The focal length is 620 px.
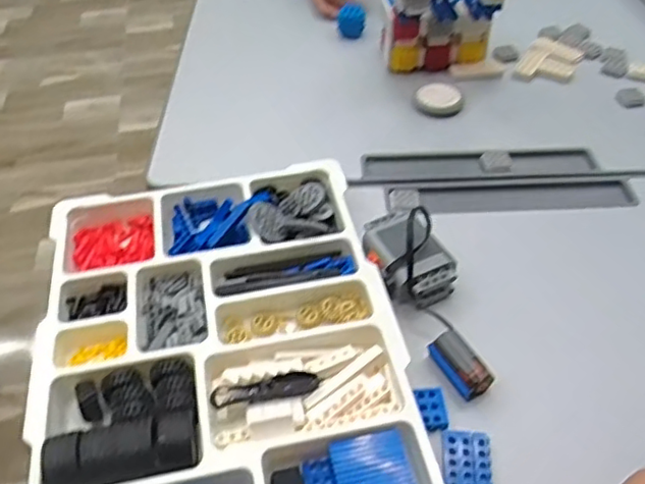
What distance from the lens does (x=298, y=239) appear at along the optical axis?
53.7 centimetres

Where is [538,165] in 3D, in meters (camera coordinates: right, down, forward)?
(0.223, -0.079, 0.641)

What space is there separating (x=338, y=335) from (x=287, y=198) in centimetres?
16.2

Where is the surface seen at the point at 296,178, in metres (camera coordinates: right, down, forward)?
(-0.026, -0.061, 0.595)

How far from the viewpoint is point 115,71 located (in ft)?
6.148

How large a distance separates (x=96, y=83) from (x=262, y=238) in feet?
5.026

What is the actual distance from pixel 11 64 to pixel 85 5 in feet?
1.341

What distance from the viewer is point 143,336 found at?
47.2 cm

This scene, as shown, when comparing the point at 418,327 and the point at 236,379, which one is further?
the point at 418,327

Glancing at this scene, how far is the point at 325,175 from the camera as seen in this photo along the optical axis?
0.592 meters

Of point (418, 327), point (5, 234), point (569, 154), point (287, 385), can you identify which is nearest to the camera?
point (287, 385)

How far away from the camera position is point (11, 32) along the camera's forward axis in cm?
211.4

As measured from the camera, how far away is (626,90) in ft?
2.299

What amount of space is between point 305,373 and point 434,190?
0.252 meters

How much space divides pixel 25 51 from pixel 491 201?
190.1cm

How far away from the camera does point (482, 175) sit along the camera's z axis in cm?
62.7

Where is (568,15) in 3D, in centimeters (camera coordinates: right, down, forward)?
(36.8, -33.9, 92.7)

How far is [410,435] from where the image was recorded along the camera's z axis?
1.359ft

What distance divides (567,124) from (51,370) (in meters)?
0.571

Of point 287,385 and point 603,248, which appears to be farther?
point 603,248

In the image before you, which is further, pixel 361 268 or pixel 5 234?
pixel 5 234

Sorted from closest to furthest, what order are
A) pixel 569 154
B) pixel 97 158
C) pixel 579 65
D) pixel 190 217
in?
1. pixel 190 217
2. pixel 569 154
3. pixel 579 65
4. pixel 97 158

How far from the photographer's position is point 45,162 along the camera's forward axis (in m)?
1.625
